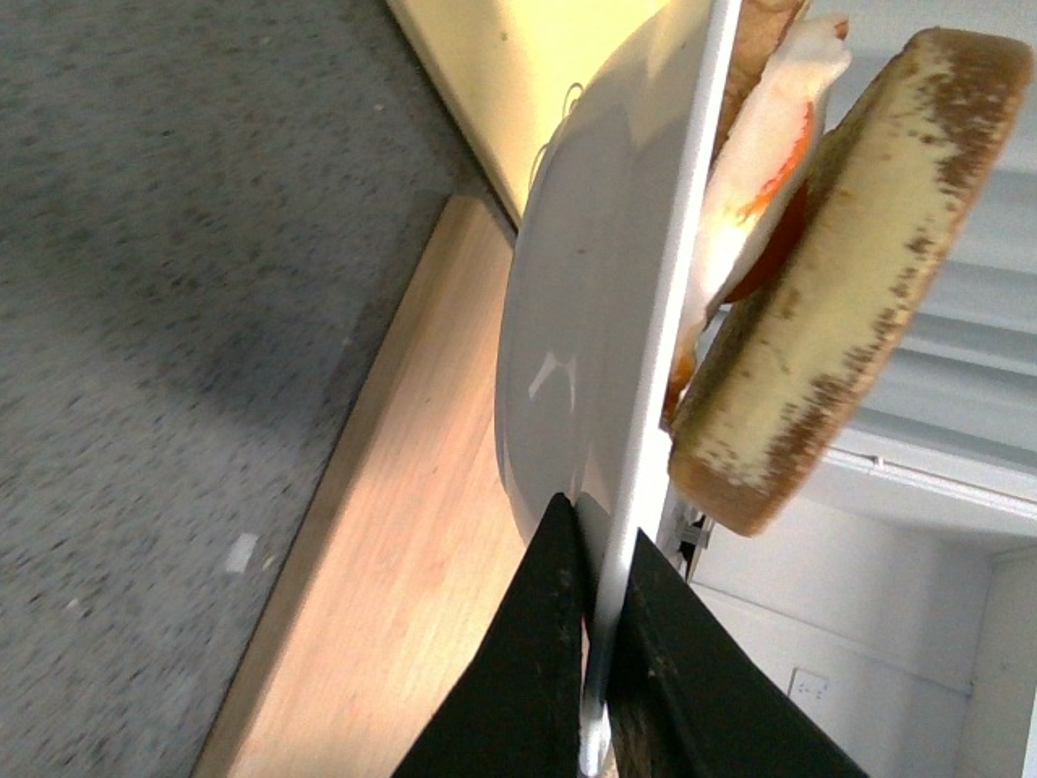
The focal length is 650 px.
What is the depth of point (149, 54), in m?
0.148
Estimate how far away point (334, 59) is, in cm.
19.8
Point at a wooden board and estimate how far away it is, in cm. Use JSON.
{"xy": [405, 555], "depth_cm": 28.5}
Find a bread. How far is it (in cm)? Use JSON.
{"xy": [801, 349], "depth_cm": 10.6}
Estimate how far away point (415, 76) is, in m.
0.233
